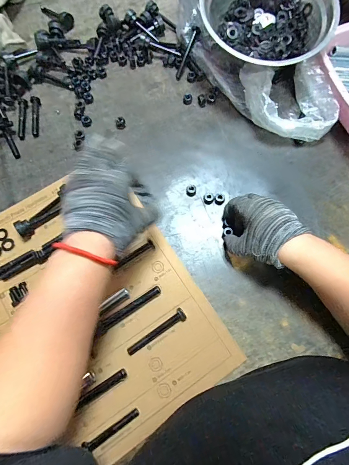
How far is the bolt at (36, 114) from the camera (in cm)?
47.7
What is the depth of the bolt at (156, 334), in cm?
38.2
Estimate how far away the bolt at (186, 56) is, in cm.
51.2
